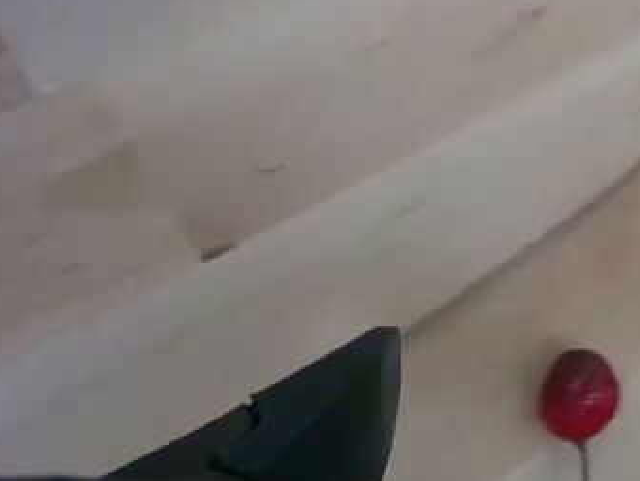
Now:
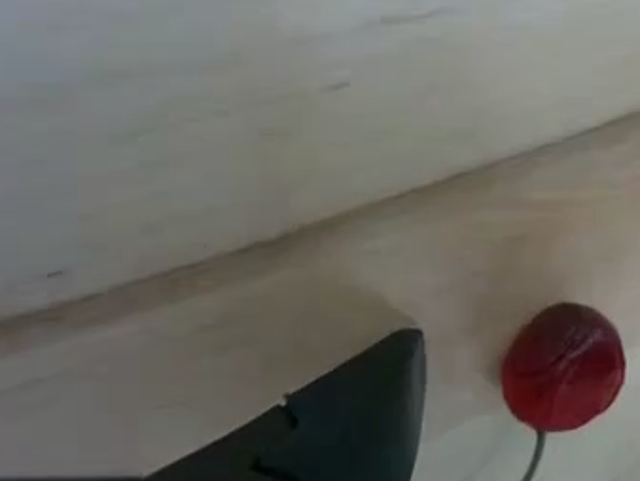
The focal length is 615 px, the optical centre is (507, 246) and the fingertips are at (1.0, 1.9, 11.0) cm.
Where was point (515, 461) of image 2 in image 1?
[571, 472]
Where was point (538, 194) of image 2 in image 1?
[527, 284]
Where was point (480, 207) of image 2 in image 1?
[491, 303]
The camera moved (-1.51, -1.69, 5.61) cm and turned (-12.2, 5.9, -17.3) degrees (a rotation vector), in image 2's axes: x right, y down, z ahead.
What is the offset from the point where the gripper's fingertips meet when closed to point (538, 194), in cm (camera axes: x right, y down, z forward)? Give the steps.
Match in image 1: (527, 284)
Lens distortion: small
With the camera's turn undone = (527, 284) rotated by (12.2, -5.9, 17.3) degrees = (472, 149)
Shift in x = 472 − 538 = -66 px
Pixels from centre = 472 − 507 = -35 px
Depth = (focal length × move right − pixels from centre × move ahead) / shift = (615 × (-1.51) − (-35) × 5.61) / (-66) = (-928.65 − (-196.35)) / (-66) = -732.3 / (-66) = 11.1 cm
Right of the camera = (x − centre x) × depth / focal length = (538 − 507) × 11.1 / 615 = 0.6 cm
Down from the camera = (y − centre y) × depth / focal length = (194 − 246) × 11.1 / 615 = -0.9 cm
Offset = (right, down, depth) − fingertips = (0.6, -0.9, 11.1) − (1.0, 1.9, 11.0) = (-0.4, -2.8, 0.1) cm
If I closed now, would that point be between the fingertips? no
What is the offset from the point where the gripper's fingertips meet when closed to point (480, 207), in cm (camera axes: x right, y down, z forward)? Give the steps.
Match in image 1: (491, 303)
Lens distortion: small
With the camera's turn undone = (491, 303) rotated by (12.2, -5.9, 17.3) degrees = (431, 156)
Shift in y = 156 − 207 = -51 px
Pixels from centre = 156 − 246 = -90 px
Depth = (focal length × move down − pixels from centre × move ahead) / shift = (615 × (-1.69) − (-90) × 5.61) / (-51) = (-1039.35 − (-504.9)) / (-51) = -534.45 / (-51) = 10.5 cm
Right of the camera = (x − centre x) × depth / focal length = (480 − 507) × 10.5 / 615 = -0.5 cm
Down from the camera = (y − centre y) × depth / focal length = (207 − 246) × 10.5 / 615 = -0.7 cm
Offset = (right, down, depth) − fingertips = (-0.5, -0.7, 10.5) − (1.0, 1.9, 11.0) = (-1.5, -2.6, -0.5) cm
If I closed now, would that point be between the fingertips? no
